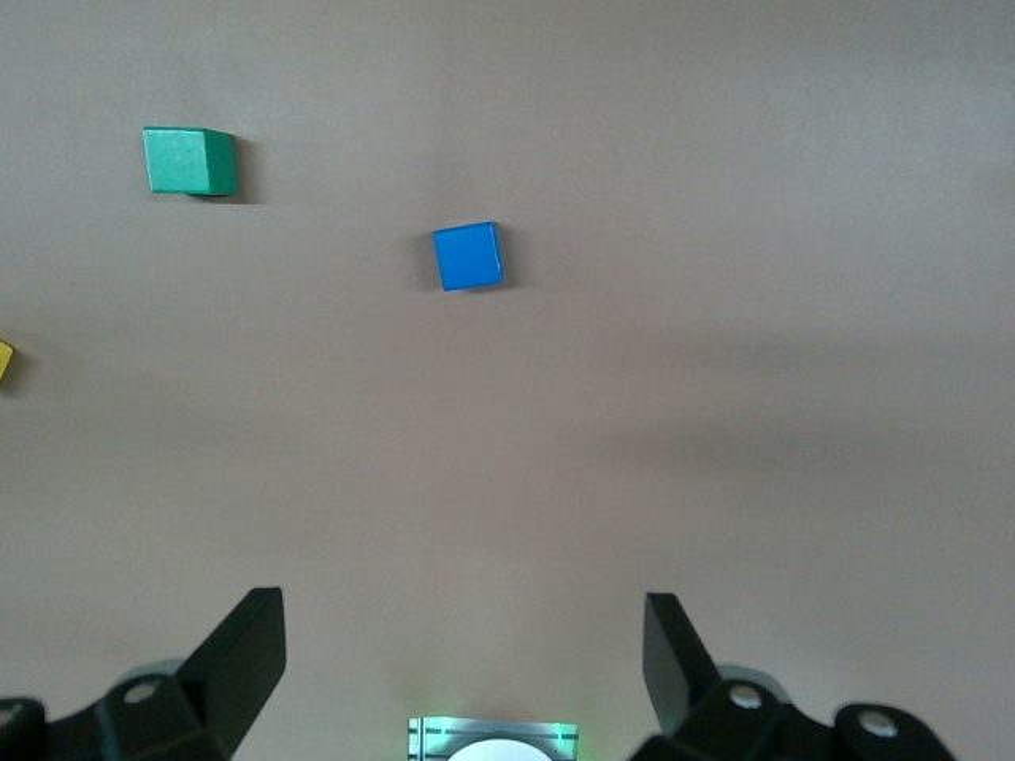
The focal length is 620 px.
camera-to-green cube distance (meters) = 0.48
the blue block at (x=467, y=249) z distance from camera (meters) = 0.50
the blue block at (x=467, y=249) width estimate (meters) = 0.05
